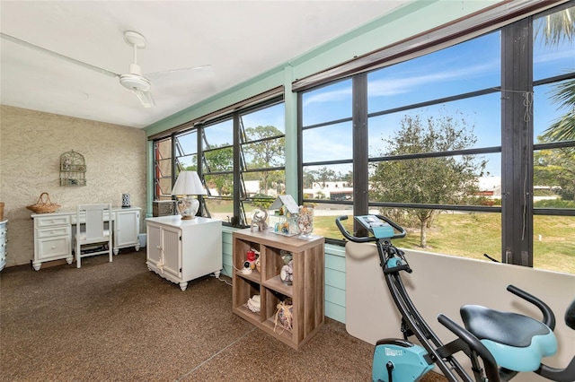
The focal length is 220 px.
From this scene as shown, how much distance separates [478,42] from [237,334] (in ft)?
9.57

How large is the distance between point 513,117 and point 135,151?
5.93 metres

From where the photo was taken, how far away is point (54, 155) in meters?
3.88

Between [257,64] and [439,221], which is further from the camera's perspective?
[257,64]

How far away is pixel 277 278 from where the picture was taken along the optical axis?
204 centimetres

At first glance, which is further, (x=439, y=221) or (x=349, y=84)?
(x=349, y=84)

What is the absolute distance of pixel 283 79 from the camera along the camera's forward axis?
96.9 inches

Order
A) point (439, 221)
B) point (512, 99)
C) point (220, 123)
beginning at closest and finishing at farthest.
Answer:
point (512, 99), point (439, 221), point (220, 123)

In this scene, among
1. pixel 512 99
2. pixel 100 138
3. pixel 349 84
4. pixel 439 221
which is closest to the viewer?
pixel 512 99

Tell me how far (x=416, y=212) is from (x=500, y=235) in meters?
0.51

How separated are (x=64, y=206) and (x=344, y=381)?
17.4 ft

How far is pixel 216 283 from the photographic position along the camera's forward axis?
287cm

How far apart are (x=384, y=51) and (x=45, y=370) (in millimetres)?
3461

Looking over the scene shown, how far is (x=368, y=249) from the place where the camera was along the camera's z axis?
5.80 ft

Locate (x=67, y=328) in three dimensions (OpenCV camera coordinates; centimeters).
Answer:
(-198, 124, 196)

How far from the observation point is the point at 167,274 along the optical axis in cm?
282

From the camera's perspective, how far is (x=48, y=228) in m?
3.44

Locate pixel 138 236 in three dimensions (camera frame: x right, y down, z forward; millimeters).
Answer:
(-2993, 913, 4363)

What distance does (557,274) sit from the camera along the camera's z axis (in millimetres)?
1170

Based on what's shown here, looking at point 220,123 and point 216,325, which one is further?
point 220,123

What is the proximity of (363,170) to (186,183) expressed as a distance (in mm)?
2362

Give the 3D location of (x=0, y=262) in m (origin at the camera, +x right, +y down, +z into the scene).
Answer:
(-4.17, 1.04, 3.15)

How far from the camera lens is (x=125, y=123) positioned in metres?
4.48
